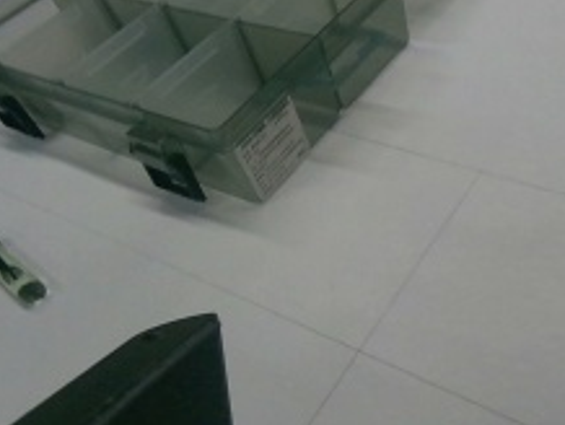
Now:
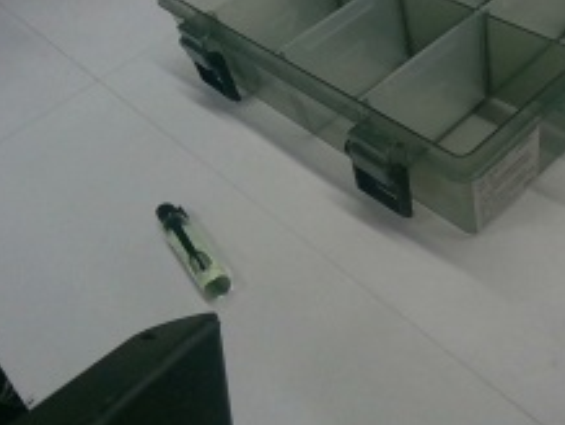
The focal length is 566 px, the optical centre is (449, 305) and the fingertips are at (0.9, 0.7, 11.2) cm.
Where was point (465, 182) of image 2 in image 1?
[227, 152]
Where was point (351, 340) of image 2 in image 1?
[159, 309]
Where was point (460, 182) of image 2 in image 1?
[223, 153]
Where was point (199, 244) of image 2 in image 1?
[13, 262]
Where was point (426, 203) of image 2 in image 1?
[216, 187]
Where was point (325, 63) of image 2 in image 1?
[108, 86]
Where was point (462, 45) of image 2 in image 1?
[223, 50]
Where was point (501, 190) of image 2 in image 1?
[272, 160]
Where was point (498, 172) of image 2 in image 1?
[262, 143]
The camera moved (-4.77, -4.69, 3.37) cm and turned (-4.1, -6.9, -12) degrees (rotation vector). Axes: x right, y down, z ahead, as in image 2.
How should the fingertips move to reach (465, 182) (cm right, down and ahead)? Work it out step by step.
Match in image 1: (227, 152)
Lens distortion: small
Corrected for the turn = (227, 152) rotated by (4.1, 6.9, 12) degrees = (337, 78)
Disparity in x = 337 - 465 = -128 px
Pixels from centre = 337 - 449 = -112 px
Depth = (focal length · move right - pixels from centre · move ahead) / disparity = (566 · (-4.77) - (-112) · 3.37) / (-128) = (-2699.82 - (-377.44)) / (-128) = -2322.38 / (-128) = 18.1 cm
Right of the camera = (x - centre x) · depth / focal length = (465 - 449) · 18.1 / 566 = 0.5 cm
Down from the camera = (y - centre y) · depth / focal length = (182 - 305) · 18.1 / 566 = -3.9 cm
Offset = (right, down, depth) - fingertips = (0.5, -3.9, 18.1) - (0.9, 0.7, 11.2) = (-0.4, -4.6, 6.9) cm
Between the fingers? no
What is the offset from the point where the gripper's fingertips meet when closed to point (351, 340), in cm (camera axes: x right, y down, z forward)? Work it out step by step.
Match in image 1: (159, 309)
Lens distortion: small
Corrected for the turn = (159, 309) rotated by (4.1, 6.9, 12) degrees = (248, 219)
Disparity in y = 219 - 340 = -121 px
Pixels from centre = 219 - 305 = -86 px
Depth = (focal length · move down - pixels from centre · move ahead) / disparity = (566 · (-4.69) - (-86) · 3.37) / (-121) = (-2654.54 - (-289.82)) / (-121) = -2364.72 / (-121) = 19.5 cm
Right of the camera = (x - centre x) · depth / focal length = (351 - 449) · 19.5 / 566 = -3.4 cm
Down from the camera = (y - centre y) · depth / focal length = (340 - 305) · 19.5 / 566 = 1.2 cm
Offset = (right, down, depth) - fingertips = (-3.4, 1.2, 19.5) - (0.9, 0.7, 11.2) = (-4.3, 0.5, 8.3) cm
Between the fingers? no
